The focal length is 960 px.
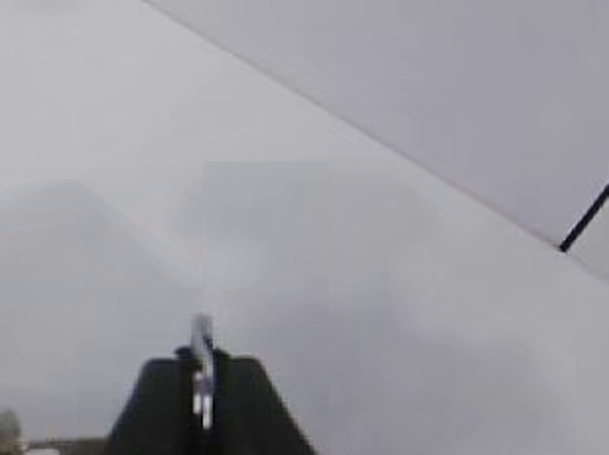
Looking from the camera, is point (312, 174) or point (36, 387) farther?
point (312, 174)

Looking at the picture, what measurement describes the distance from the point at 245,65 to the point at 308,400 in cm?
17.6

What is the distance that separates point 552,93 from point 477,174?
0.053 meters

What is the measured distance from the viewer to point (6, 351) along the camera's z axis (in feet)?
1.050

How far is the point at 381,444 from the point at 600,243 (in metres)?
0.138

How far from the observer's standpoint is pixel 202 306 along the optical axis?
35.6 centimetres

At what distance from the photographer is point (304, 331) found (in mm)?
361

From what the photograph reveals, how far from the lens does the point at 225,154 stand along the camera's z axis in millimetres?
409

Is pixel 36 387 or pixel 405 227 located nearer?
pixel 36 387

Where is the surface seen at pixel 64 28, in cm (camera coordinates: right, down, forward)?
(-11.0, -9.1, 43.3)

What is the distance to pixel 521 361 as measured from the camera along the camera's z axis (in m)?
0.380

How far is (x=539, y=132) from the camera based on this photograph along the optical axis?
397mm

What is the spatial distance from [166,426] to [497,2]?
1.009 feet

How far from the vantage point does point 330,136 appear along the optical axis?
0.433m

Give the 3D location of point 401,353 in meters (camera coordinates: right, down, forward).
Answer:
(0.036, 0.047, 0.367)

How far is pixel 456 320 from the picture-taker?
1.261 ft

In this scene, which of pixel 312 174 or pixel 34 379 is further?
pixel 312 174

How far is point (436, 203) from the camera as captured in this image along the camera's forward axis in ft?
1.391

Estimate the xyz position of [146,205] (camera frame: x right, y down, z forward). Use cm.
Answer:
(-6.2, -0.9, 37.9)

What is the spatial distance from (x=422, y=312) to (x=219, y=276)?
8.0cm

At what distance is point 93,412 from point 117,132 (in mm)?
132
